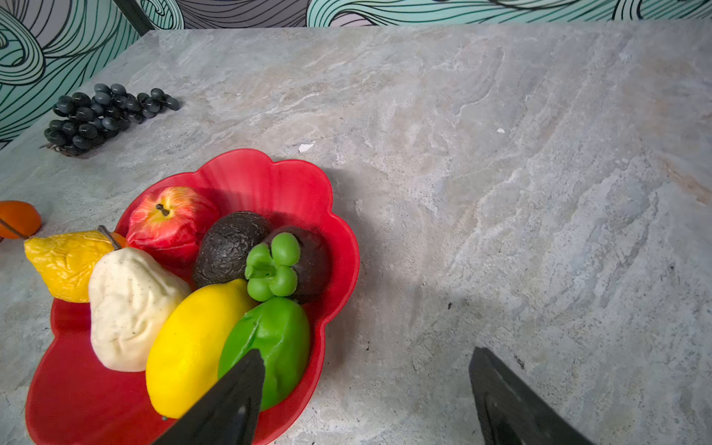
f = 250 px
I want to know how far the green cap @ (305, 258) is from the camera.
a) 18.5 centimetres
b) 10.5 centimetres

a) 18.5 centimetres

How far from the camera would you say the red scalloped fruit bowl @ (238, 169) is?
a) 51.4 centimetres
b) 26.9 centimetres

b) 26.9 centimetres

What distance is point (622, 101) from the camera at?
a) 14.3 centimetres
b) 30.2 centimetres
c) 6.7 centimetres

b) 30.2 centimetres

